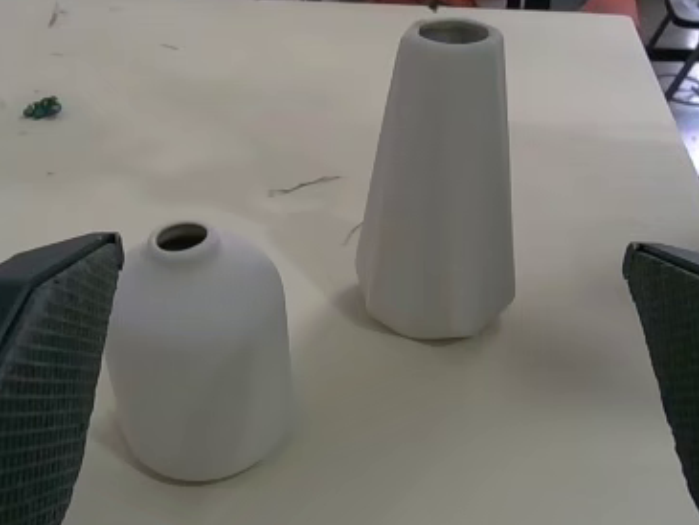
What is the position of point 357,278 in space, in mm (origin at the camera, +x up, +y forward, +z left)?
(-8, 397, -3)

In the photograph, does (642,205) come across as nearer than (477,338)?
No

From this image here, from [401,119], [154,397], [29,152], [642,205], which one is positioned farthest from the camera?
[29,152]

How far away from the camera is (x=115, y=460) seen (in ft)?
0.981

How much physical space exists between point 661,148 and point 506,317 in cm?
23.1

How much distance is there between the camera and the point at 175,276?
0.833 feet

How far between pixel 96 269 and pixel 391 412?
0.782 feet

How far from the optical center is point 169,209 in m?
0.462

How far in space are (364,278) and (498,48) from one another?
0.399ft

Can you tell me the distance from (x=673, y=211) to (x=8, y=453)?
440 millimetres

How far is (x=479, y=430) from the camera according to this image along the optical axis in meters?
0.311

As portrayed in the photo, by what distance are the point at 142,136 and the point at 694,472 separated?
1.674ft

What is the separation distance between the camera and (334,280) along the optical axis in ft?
1.299

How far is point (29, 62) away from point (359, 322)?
498 mm

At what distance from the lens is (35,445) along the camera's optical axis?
2.89 inches

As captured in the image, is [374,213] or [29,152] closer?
[374,213]

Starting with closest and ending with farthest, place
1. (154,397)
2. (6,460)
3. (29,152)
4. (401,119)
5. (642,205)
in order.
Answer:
(6,460), (154,397), (401,119), (642,205), (29,152)

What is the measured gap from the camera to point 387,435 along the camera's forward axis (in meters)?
0.309

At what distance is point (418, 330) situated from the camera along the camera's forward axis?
35.2cm

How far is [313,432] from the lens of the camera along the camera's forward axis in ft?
1.020

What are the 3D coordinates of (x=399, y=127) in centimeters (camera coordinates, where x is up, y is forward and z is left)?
(5.7, 31.4, -2.0)

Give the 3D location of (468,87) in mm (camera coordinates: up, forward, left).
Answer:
(70, 300, -47)
